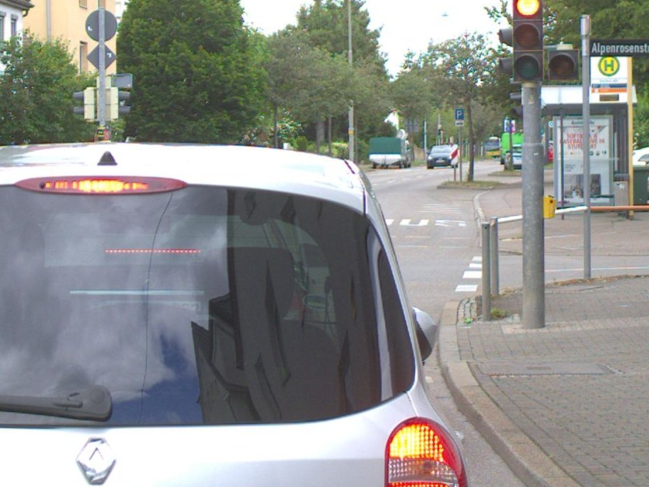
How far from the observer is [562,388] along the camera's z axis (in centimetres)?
1560

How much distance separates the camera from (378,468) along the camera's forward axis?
4.86m

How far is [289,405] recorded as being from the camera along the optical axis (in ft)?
15.8

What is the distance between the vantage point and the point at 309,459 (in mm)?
4853

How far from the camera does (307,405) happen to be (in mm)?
4824

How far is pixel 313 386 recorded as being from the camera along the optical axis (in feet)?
16.2

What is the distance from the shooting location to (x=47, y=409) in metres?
4.73

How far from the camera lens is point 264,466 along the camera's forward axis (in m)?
4.75

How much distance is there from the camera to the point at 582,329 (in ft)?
70.5

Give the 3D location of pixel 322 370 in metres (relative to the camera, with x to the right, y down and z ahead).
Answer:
(0.00, 0.25, 4.92)
